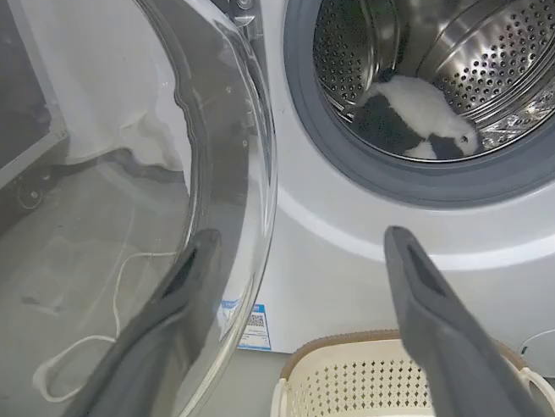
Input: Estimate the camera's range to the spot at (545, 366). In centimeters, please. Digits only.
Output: 54.9
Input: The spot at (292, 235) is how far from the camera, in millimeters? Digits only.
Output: 505
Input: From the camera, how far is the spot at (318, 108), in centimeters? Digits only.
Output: 42.3
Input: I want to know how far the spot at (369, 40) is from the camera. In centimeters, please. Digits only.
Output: 71.6
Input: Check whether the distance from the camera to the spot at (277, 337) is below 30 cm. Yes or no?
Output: No.
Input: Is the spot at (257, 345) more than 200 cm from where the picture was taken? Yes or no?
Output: No.
